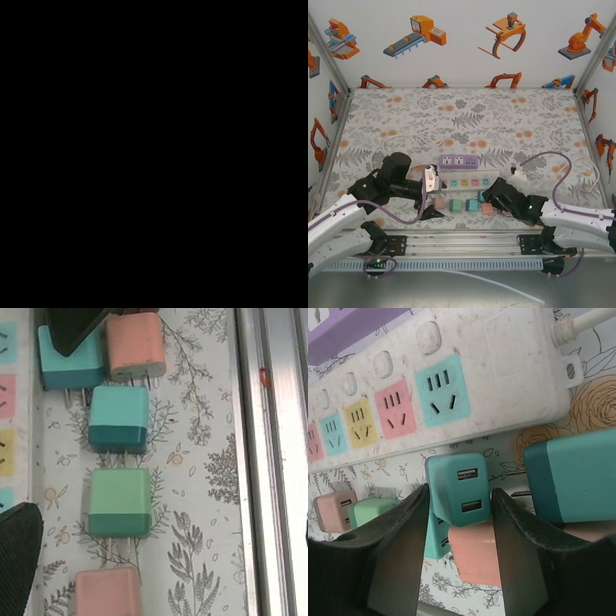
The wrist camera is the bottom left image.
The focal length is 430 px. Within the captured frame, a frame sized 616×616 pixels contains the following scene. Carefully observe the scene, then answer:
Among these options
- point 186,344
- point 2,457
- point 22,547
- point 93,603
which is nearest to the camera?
point 22,547

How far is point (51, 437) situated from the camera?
13.02 inches

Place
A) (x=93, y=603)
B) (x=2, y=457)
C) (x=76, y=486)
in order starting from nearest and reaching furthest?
(x=93, y=603)
(x=2, y=457)
(x=76, y=486)

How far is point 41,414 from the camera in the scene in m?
0.327

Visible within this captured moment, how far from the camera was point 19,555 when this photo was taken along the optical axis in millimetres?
129

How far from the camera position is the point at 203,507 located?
1.026 ft

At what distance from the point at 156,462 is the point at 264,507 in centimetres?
8.6

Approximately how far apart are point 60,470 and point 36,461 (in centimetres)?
2.1

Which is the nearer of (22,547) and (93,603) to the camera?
(22,547)

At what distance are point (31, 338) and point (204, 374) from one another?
0.440 feet

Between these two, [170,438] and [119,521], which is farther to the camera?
[170,438]

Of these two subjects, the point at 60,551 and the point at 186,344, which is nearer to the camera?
the point at 60,551

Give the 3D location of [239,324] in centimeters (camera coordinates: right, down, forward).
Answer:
(7.1, -11.4, 35.2)

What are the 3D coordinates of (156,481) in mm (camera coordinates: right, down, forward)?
(2, 14, 319)

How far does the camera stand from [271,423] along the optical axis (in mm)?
329

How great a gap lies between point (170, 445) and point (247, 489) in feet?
0.216

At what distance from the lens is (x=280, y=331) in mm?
347

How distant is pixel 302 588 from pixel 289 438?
10.9cm

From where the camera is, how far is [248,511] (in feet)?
1.021

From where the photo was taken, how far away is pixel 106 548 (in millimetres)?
308

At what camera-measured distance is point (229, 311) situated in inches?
14.00

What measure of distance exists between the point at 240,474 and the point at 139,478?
0.257ft

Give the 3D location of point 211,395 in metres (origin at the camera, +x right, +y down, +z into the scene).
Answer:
(0.045, -0.052, 0.334)
